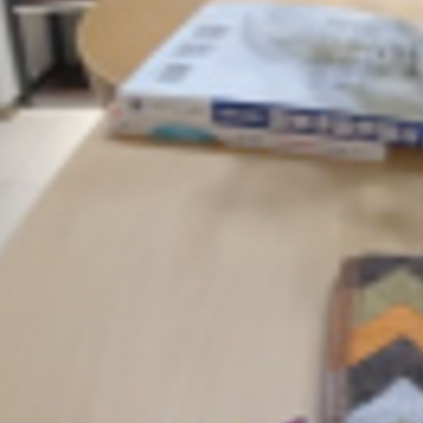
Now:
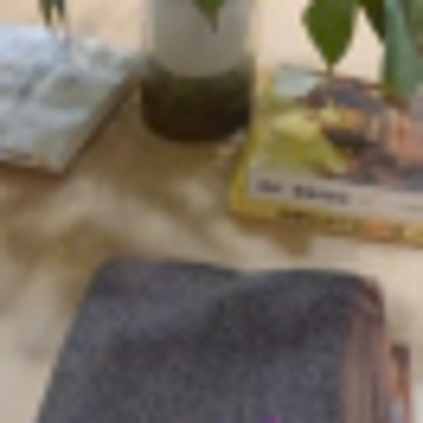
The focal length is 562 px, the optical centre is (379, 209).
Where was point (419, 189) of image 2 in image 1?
out of view
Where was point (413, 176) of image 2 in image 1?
out of view
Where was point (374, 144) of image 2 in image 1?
out of view
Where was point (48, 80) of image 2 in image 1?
out of view
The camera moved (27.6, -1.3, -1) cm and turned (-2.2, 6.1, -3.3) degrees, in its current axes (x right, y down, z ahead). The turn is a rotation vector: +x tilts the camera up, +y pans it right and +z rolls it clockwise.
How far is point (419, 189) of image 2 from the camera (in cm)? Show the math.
Match in image 1: out of view, so can't triangulate
Depth ≈ 37.5 cm
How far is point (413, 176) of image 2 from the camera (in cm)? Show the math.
Match in image 1: out of view, so can't triangulate
Depth ≈ 38.6 cm
